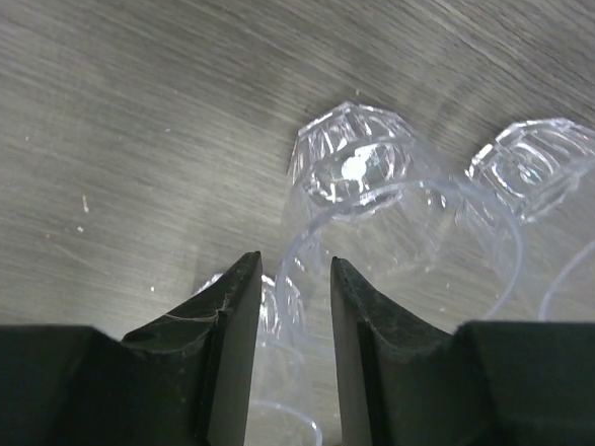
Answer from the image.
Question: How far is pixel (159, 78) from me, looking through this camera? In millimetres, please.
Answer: 172 mm

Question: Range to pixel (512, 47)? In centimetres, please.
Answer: 17.5 cm

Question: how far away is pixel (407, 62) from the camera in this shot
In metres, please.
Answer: 0.176 m

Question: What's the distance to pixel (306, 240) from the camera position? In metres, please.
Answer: 0.226 m

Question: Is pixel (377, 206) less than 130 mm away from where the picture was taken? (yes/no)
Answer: no

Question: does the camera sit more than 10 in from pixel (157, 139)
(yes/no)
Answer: no

